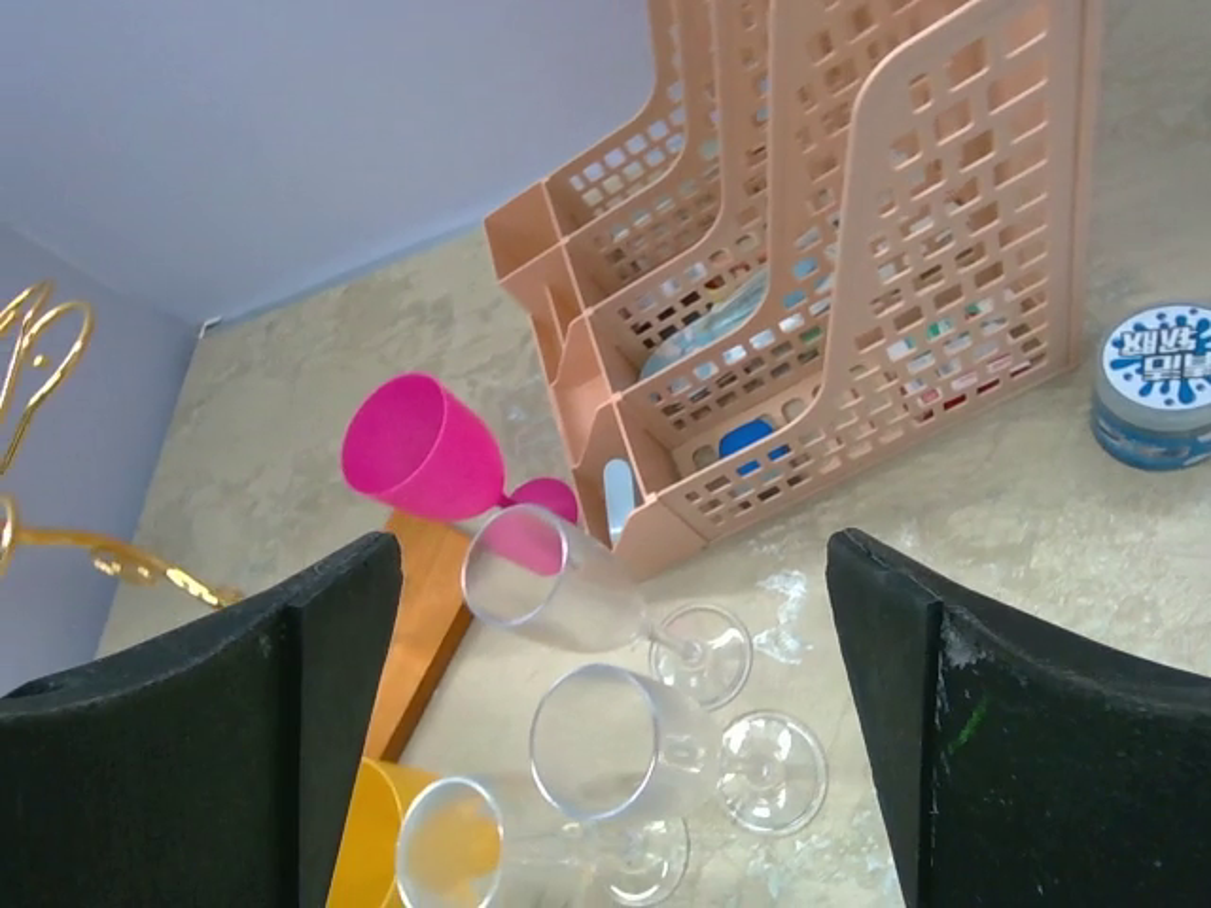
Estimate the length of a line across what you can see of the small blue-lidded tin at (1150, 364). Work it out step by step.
Physical size ≈ 8.8 cm
Edge pixels: (1150, 307), (1150, 470)
Size in pixels = 470 - 307 = 163 px
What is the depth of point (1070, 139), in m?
0.293
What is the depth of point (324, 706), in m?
0.111
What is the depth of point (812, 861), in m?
0.405
